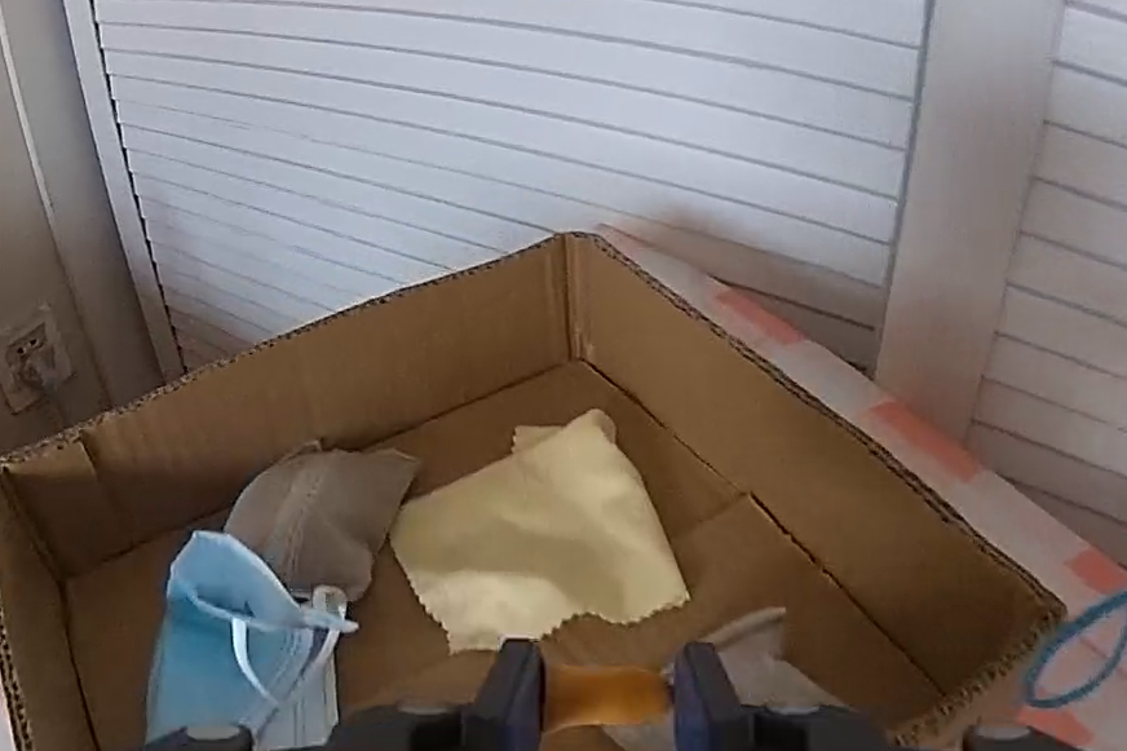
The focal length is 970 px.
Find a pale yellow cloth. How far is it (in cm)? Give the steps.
Position in the image: (553, 533)
Edges: (417, 592), (648, 496)
Span in pixels = √((648 - 417)² + (592 - 496)²) = 250 px
Physical span ≈ 8.7 cm
Depth = focal length × physical span / span in pixels = 970 × 8.7 / 250 = 33.8 cm
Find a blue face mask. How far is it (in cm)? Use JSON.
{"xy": [208, 661], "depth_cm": 27.5}
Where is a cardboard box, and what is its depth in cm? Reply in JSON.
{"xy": [776, 497], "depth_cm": 33.7}
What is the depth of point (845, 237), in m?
0.46
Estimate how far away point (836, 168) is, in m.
0.44
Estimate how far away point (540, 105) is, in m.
0.52
